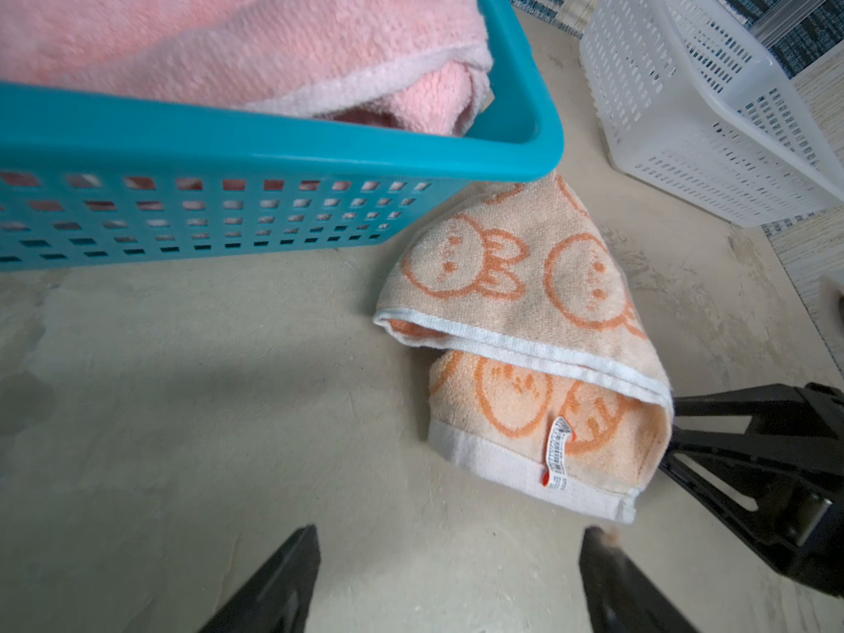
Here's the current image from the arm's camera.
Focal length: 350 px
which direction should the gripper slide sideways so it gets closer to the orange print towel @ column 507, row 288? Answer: Right
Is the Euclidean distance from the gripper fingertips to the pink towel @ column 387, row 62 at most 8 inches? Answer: Yes
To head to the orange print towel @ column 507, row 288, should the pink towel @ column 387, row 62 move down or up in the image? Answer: Down
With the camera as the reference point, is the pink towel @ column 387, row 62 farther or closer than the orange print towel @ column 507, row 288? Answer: Closer
